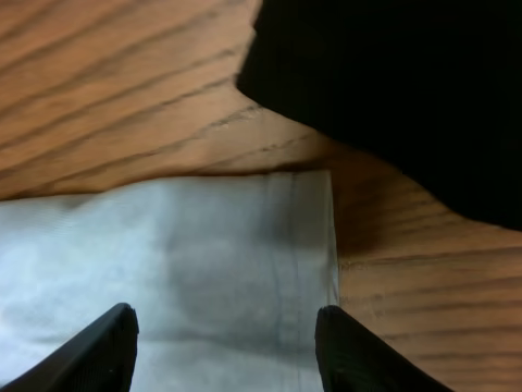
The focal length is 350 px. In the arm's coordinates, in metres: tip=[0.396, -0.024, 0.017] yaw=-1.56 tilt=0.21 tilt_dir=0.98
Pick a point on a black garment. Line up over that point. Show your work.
Black garment: pixel (432, 81)
Spot straight below the gripper: (237, 279)
Error right in the image ≈ 0.046 m
Error up in the image ≈ 0.063 m
Image right, in the arm's axes = (cos(yaw), sin(yaw)) = (cos(-1.56), sin(-1.56)) = (0.011, -1.000)
Image up, in the arm's axes = (-sin(yaw), cos(yaw)) = (1.000, 0.011)
Move = error right × image right + error up × image up = 0.046 × (0.011, -1.000) + 0.063 × (1.000, 0.011) = (0.064, -0.045) m
Goal = tip + move = (0.396, -0.024) + (0.064, -0.045) = (0.460, -0.069) m
Length of the move = √(0.064² + (-0.045)²) = 0.078 m
Lined up to begin with (within 0.02 m)? 0.078 ≥ 0.02, so no
